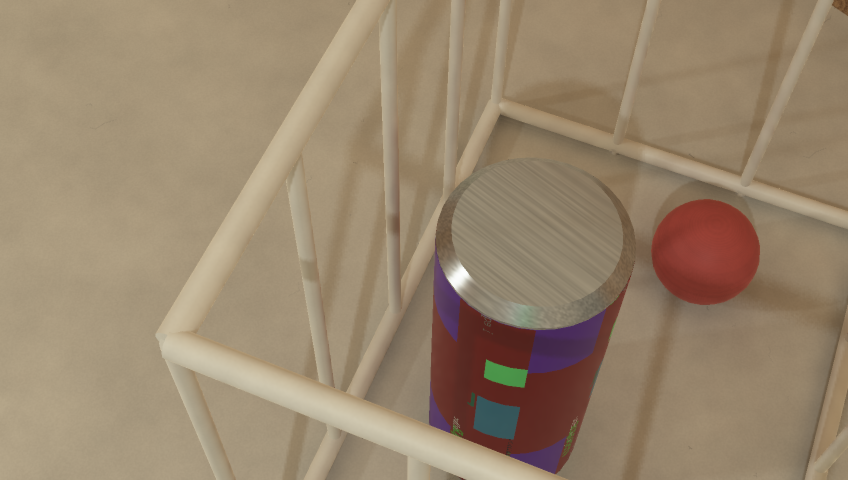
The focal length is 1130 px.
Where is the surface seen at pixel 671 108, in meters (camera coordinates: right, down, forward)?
(0.107, -0.057, 0.488)

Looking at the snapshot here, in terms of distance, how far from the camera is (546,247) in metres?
0.294

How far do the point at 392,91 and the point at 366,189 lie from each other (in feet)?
0.501

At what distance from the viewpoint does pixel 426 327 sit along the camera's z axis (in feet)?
1.415

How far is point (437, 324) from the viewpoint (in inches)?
12.77

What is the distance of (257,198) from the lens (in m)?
0.241

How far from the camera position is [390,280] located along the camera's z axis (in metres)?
0.405

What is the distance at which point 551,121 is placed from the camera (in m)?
0.474

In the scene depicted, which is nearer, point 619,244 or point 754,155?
point 619,244

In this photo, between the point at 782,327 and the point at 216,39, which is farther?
the point at 216,39

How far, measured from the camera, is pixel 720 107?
0.488 m

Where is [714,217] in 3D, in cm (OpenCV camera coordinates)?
(10.6, -0.8, 41.1)

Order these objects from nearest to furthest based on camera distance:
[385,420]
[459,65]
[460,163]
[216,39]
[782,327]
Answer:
1. [385,420]
2. [459,65]
3. [782,327]
4. [460,163]
5. [216,39]

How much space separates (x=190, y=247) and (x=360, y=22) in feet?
0.672

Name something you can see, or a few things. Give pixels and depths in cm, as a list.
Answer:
- can [525, 305]: 28.5 cm

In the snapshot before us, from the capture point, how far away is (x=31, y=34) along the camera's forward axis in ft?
1.660

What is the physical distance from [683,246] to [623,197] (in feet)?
0.189

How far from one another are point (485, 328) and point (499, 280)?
1.4 centimetres
